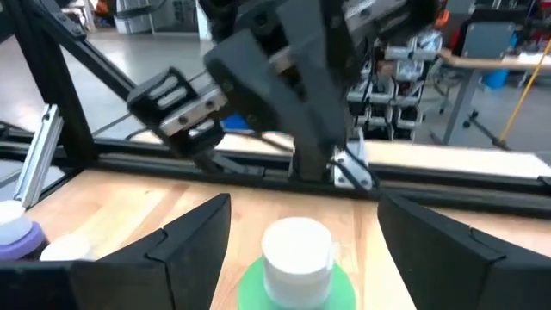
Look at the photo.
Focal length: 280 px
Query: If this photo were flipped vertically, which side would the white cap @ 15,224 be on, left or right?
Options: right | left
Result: left
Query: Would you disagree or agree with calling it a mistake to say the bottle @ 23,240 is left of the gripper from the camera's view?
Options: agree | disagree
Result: disagree
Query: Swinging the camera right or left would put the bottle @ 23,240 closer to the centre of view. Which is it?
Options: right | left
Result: left
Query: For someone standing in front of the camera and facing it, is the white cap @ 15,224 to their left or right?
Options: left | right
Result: right
